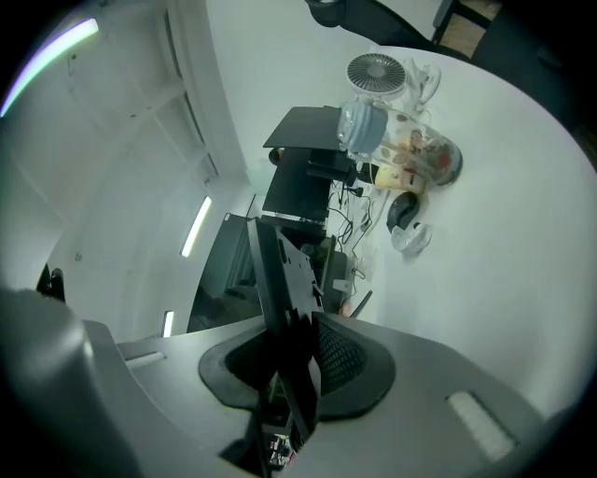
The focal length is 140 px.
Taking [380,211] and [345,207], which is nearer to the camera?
[380,211]

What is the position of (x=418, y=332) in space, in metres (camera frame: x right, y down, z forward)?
(0.179, 0.137, 0.151)

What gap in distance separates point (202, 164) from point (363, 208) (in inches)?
155.57

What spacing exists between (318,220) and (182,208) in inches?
126.48

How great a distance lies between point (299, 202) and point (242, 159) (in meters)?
2.876

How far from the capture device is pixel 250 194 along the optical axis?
3.381 m

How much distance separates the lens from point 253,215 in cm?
322.1

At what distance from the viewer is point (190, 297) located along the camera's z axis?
248.6 cm

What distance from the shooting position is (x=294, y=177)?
84.4 centimetres

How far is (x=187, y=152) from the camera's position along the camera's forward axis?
7.181 feet

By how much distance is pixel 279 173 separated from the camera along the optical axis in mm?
860

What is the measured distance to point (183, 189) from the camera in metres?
2.389

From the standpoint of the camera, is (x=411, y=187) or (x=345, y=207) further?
(x=345, y=207)

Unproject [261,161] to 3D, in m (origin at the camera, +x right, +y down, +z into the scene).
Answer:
(-0.800, -1.707, 2.724)

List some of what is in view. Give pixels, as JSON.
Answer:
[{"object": "black slab", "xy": [284, 272]}]

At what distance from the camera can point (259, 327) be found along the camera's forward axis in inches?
3.24

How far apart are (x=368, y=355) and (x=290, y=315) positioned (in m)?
0.051

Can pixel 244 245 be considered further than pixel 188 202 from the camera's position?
No
